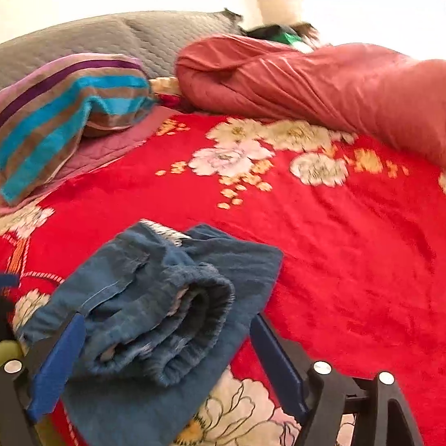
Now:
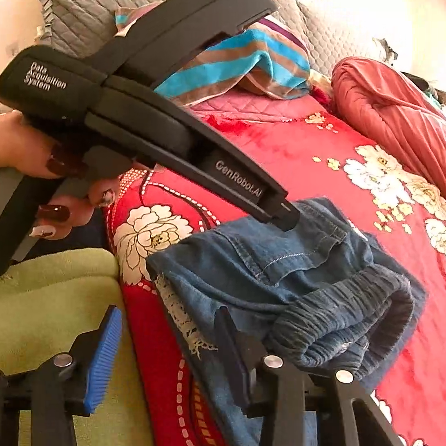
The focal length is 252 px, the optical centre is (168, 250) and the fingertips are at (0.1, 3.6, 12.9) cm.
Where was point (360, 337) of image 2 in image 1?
[167, 336]
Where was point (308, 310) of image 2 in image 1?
[97, 335]
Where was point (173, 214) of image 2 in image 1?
[40, 294]
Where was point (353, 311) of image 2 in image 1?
[143, 321]
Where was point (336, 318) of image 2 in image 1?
[119, 333]
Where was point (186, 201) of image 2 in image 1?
[46, 278]
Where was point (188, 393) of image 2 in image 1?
[75, 429]
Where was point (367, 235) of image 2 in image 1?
[196, 229]
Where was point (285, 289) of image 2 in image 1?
[89, 323]
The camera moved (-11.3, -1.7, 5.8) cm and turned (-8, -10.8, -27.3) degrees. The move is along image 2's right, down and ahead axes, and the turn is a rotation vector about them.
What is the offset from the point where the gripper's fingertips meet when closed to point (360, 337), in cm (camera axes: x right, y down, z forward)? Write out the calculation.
In image 1: (167, 336)
Lens distortion: too large to triangulate
Depth by eye ≈ 11.7 cm
Right of the camera ≈ 12.2 cm
Down from the camera ≈ 5.5 cm
From the fingertips = (right, down, depth) - fingertips = (12.2, 5.5, 11.7) - (0.1, 3.6, 12.9) = (12.1, 1.9, -1.2) cm
Would closing now pinch that exact spot? no
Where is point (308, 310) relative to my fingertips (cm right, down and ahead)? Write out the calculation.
In image 1: (97, 335)
Lens distortion: too large to triangulate
Depth by eye ≈ 11.7 cm
Right of the camera ≈ 7.5 cm
Down from the camera ≈ 3.2 cm
From the fingertips = (right, down, depth) - fingertips = (7.5, 3.2, 11.7) - (0.1, 3.6, 12.9) = (7.4, -0.4, -1.2) cm
Would closing now pinch that exact spot? no
